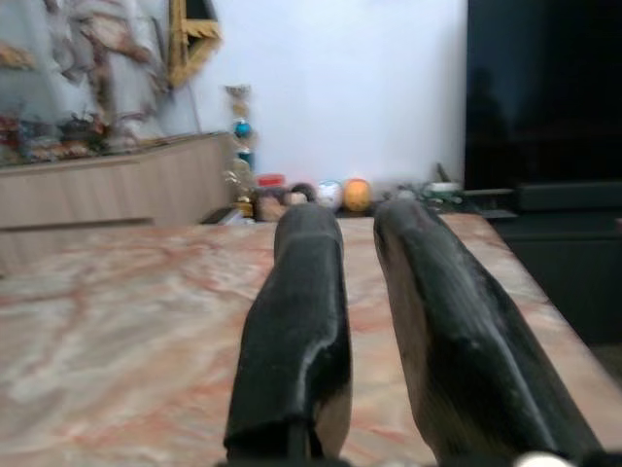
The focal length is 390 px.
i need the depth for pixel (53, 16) 1240mm
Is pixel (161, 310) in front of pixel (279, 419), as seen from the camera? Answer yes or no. no
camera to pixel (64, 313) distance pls 546mm
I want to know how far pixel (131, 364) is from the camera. 414mm
